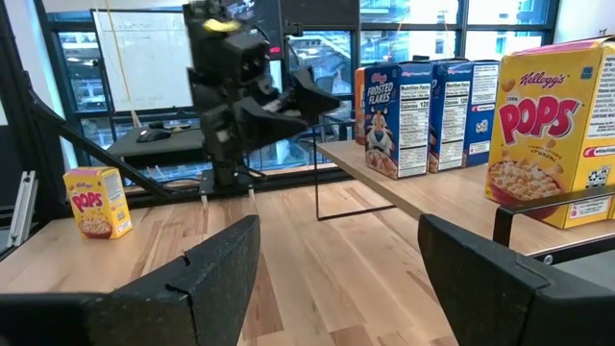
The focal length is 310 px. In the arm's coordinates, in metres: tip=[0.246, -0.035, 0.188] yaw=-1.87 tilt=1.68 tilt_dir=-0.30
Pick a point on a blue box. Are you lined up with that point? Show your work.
Blue box: pixel (452, 68)
Spot straight below the gripper: below the image
Gap right in the image ≈ 0.136 m
Gap up in the image ≈ 0.243 m
Image right, in the arm's axes = (cos(yaw), sin(yaw)) = (cos(-1.87), sin(-1.87)) = (-0.295, -0.956)
Image up, in the arm's axes = (-sin(yaw), cos(yaw)) = (0.956, -0.295)
Move = gap right · image right + gap up · image up = 0.136 · (-0.295, -0.956) + 0.243 · (0.956, -0.295) = (0.192, -0.202) m
Target = tip + move = (0.246, -0.035) + (0.192, -0.202) = (0.438, -0.237) m
Distance to move = √(0.192² + (-0.202)²) = 0.279 m
Lined up (within 0.02 m)? 0.279 ≥ 0.02, so no
